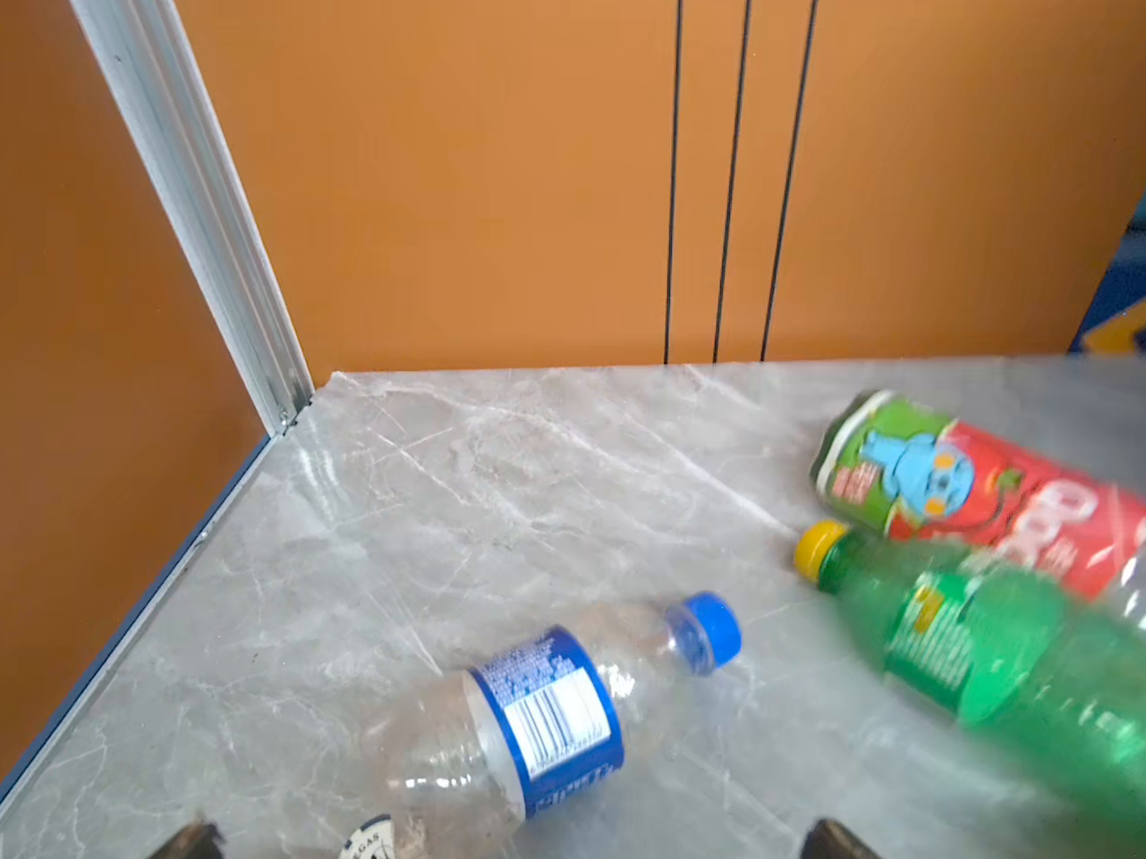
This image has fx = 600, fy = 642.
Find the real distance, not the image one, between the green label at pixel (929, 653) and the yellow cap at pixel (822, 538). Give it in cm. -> around 7.1 cm
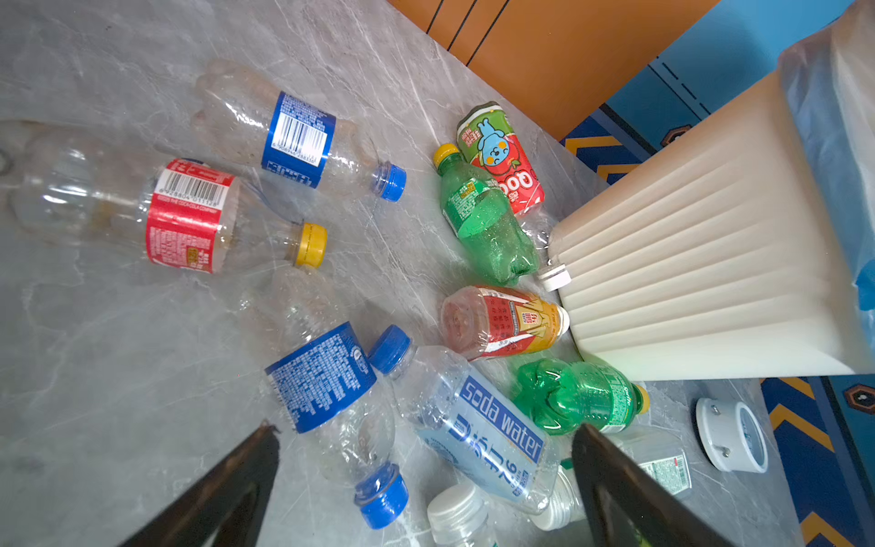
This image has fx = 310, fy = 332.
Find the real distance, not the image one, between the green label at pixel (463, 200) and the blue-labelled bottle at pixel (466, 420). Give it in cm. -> around 18.5 cm
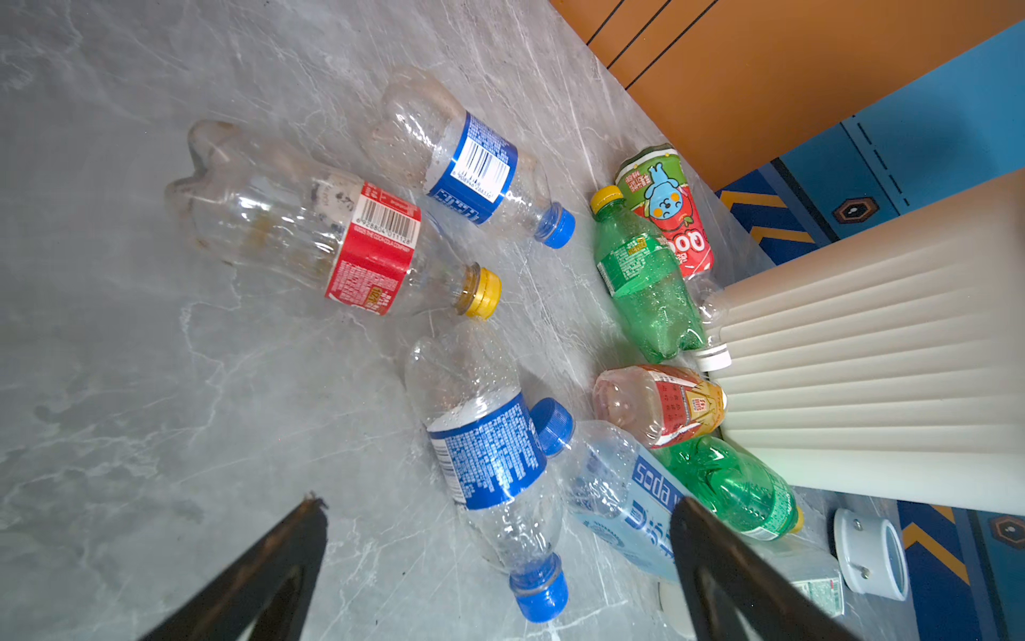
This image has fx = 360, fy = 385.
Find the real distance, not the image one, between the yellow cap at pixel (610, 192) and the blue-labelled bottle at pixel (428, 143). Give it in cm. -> around 19.5 cm
